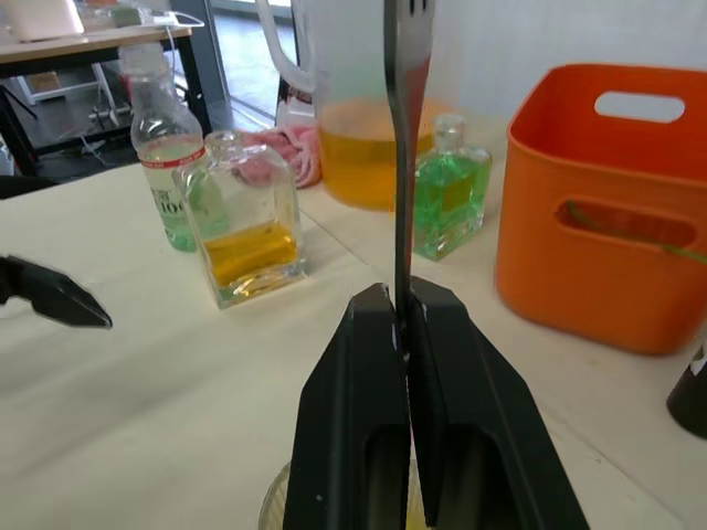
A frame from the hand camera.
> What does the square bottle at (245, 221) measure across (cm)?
8.9
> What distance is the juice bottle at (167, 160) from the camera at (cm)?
40.7
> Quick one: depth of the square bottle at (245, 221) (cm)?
36.4
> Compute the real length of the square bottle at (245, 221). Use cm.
14.5
